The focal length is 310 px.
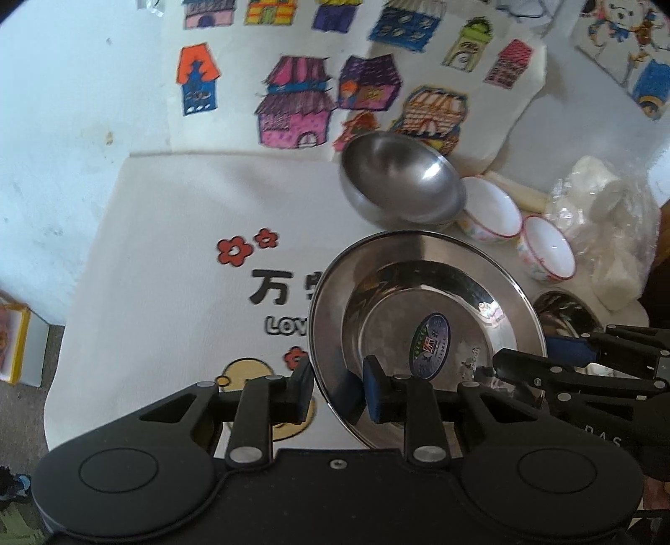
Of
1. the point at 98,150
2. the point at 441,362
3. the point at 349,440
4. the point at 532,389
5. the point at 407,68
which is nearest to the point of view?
the point at 532,389

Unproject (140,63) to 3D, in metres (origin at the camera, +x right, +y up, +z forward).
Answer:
(-0.186, 0.212, 0.193)

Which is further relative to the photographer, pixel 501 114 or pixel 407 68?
pixel 501 114

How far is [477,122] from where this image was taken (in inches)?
11.46

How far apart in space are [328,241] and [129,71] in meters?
0.268

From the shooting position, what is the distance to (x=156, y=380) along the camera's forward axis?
0.194 m

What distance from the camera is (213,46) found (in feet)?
0.653

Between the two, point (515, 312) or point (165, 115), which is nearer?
point (515, 312)

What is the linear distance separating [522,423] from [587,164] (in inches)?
14.52

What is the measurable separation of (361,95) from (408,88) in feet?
0.156

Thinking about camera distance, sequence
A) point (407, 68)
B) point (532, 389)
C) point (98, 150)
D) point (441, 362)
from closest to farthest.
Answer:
point (532, 389)
point (441, 362)
point (407, 68)
point (98, 150)

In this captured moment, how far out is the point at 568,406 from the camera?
102 millimetres

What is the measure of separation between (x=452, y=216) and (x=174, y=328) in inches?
9.94

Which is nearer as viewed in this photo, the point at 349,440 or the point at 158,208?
the point at 349,440

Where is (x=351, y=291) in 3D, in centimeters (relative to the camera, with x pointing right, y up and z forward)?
(0.8, -0.2, 17.6)

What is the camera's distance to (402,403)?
9.4 cm

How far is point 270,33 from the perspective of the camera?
0.650 feet

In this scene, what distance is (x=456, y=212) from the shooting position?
26.6 centimetres

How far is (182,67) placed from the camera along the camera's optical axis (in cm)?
21.0

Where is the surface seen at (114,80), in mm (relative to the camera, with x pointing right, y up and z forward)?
(-221, 206, 198)

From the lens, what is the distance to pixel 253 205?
0.930ft

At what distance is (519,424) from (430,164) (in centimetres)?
29.1

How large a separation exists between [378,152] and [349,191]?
7.3cm
